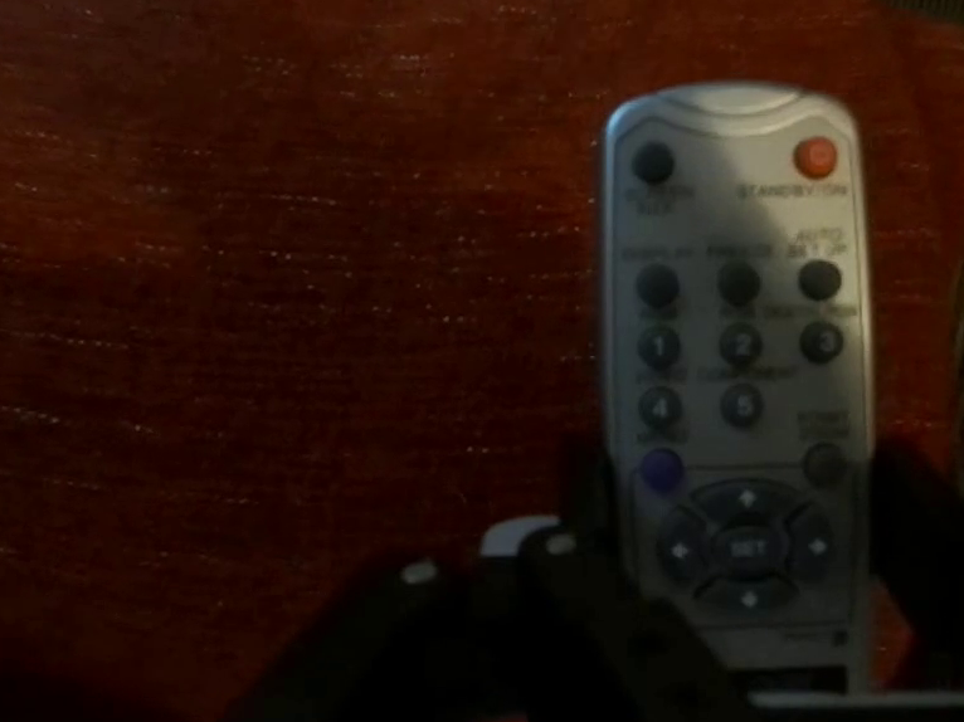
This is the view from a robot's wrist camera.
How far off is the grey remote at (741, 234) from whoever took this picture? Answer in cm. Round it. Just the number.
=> 16
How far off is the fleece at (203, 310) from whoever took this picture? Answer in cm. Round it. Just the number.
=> 28
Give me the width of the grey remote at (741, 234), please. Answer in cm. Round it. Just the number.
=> 5
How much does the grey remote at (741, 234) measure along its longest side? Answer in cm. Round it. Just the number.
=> 10
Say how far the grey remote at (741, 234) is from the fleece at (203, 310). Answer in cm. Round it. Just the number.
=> 19
